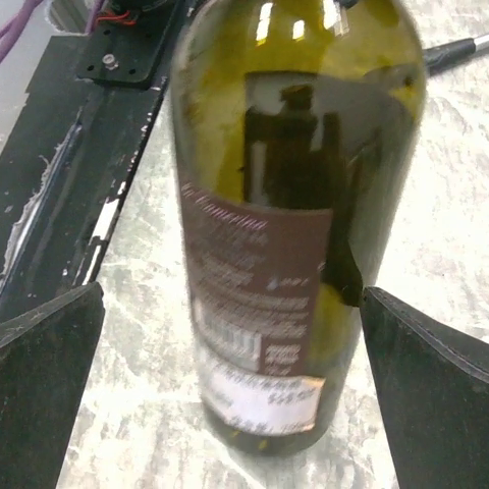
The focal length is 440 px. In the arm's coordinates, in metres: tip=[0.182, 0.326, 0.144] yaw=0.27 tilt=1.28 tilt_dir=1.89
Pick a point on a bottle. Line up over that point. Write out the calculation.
Bottle: pixel (285, 224)
Where the gripper would land: (229, 297)
Error right in the image ≈ 0.022 m
Error up in the image ≈ 0.009 m
Image right, in the arm's axes = (cos(yaw), sin(yaw)) = (cos(0.27), sin(0.27)) = (0.964, 0.267)
Image up, in the arm's axes = (-sin(yaw), cos(yaw)) = (-0.267, 0.964)
Move = error right × image right + error up × image up = 0.022 × (0.964, 0.267) + 0.009 × (-0.267, 0.964) = (0.019, 0.015) m
Goal = tip + move = (0.182, 0.326) + (0.019, 0.015) = (0.201, 0.341) m
Length of the move = √(0.019² + 0.015²) = 0.024 m
Lined up already (within 0.02 m)? 0.024 ≥ 0.02, so no
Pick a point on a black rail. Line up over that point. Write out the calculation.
Black rail: pixel (60, 183)
Where the gripper would land: (229, 297)
Error right in the image ≈ -0.164 m
Error up in the image ≈ 0.136 m
Image right, in the arm's axes = (cos(yaw), sin(yaw)) = (cos(0.27), sin(0.27)) = (0.964, 0.267)
Image up, in the arm's axes = (-sin(yaw), cos(yaw)) = (-0.267, 0.964)
Move = error right × image right + error up × image up = -0.164 × (0.964, 0.267) + 0.136 × (-0.267, 0.964) = (-0.194, 0.087) m
Goal = tip + move = (0.182, 0.326) + (-0.194, 0.087) = (-0.012, 0.413) m
Length of the move = √((-0.194)² + 0.087²) = 0.213 m
Lined up already (within 0.02 m)? 0.213 ≥ 0.02, so no
